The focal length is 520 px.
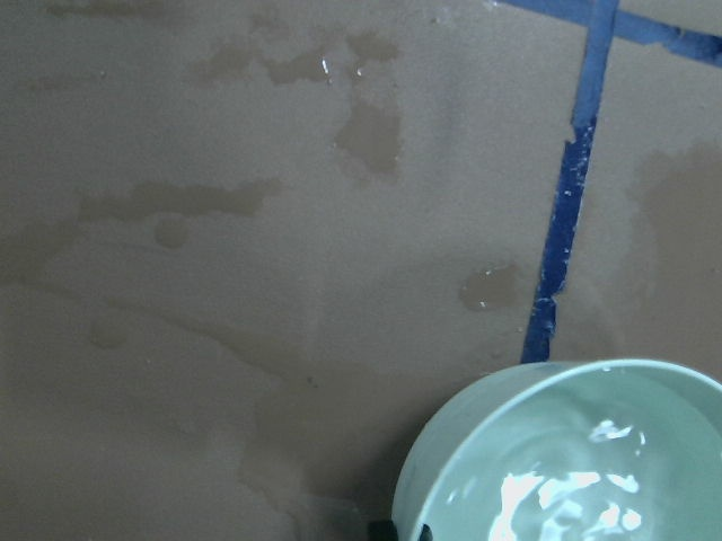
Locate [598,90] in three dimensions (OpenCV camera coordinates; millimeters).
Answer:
(85, -66, 188)

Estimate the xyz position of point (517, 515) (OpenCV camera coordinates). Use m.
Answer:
(0.054, 0.084, 0.182)

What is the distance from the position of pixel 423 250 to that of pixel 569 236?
5.4 centimetres

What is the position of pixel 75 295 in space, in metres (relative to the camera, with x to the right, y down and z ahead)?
(-0.090, 0.007, 0.164)

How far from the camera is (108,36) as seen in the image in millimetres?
163

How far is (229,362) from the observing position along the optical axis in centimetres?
17.2

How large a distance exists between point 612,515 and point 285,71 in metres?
0.190

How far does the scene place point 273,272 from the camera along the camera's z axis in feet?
0.568

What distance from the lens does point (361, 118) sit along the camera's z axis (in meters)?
0.176

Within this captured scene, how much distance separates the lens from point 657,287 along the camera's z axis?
194 millimetres

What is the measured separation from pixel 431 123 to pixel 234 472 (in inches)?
5.31

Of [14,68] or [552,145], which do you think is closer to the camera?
[14,68]

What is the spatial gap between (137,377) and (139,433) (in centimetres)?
1.8

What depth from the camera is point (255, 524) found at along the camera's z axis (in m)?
0.175

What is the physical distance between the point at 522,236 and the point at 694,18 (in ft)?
0.344

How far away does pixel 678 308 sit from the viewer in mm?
196

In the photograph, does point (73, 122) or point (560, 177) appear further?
point (560, 177)

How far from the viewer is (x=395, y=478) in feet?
0.597

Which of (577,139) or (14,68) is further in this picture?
(577,139)

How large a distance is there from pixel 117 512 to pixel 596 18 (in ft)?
0.769

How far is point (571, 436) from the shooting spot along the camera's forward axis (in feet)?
0.598
